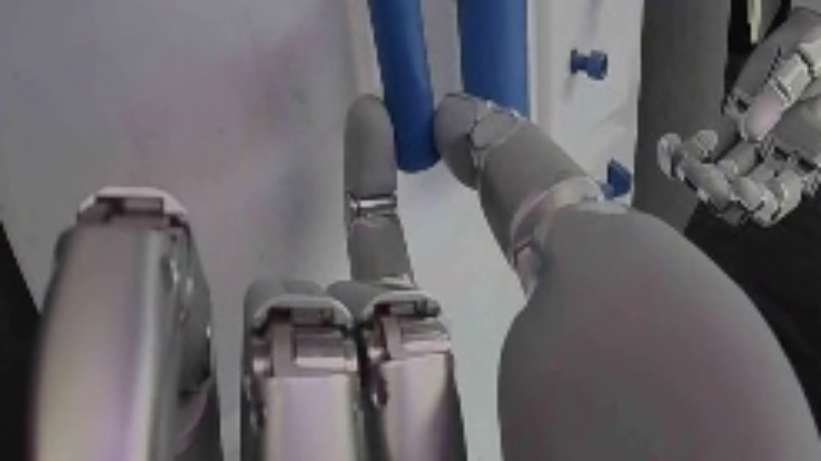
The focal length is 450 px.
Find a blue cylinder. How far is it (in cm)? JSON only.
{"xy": [492, 18], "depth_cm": 14.9}
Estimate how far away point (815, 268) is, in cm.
96.3
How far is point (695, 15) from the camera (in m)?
0.447
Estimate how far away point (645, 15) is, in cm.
33.3
